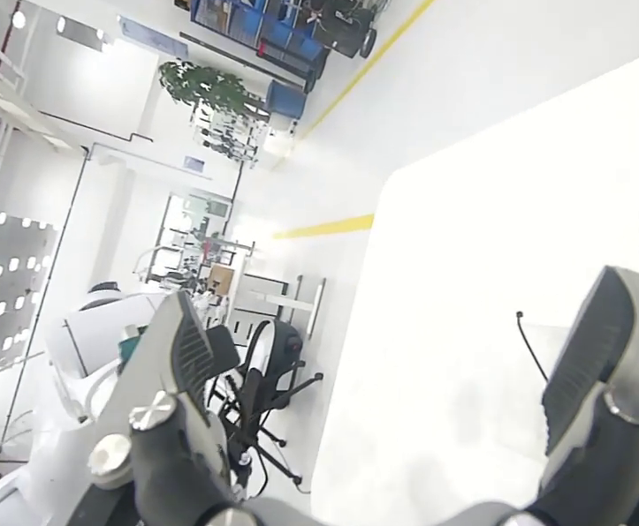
Input: the spot at (492, 116) or the spot at (376, 24) nearer to camera
Output: spot at (492, 116)
Input: the depth at the spot at (393, 11), in m? Round it. Digits only.
Output: 3.1
Input: Give me the range from the camera to the spot at (50, 0). Measure in m. Round it. Digits only.
Output: 5.0
Input: The spot at (161, 41) is less than 10 meters from camera, true? Reply YES or NO.
Output: YES
